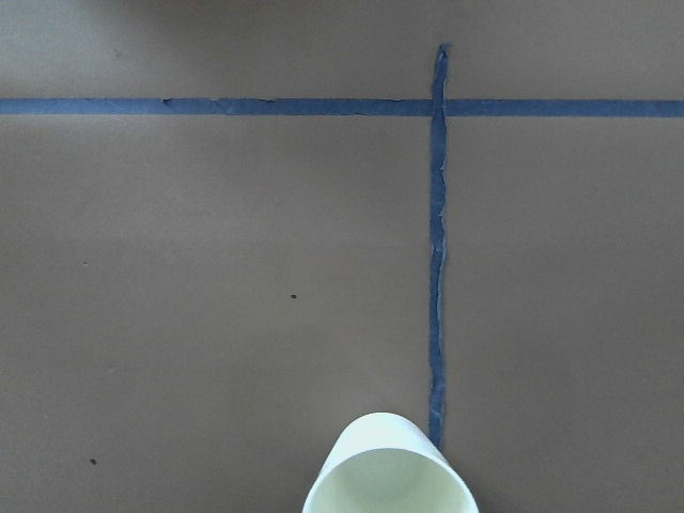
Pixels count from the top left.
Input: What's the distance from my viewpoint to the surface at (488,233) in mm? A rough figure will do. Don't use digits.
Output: two hundred ninety millimetres
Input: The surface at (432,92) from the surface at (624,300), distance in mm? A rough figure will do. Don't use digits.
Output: one hundred sixty-five millimetres
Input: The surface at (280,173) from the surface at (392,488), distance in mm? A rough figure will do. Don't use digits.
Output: one hundred ninety-six millimetres
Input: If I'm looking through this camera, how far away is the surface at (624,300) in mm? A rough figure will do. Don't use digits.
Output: two hundred eighty-seven millimetres
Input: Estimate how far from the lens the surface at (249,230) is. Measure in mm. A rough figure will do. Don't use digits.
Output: two hundred ninety-seven millimetres
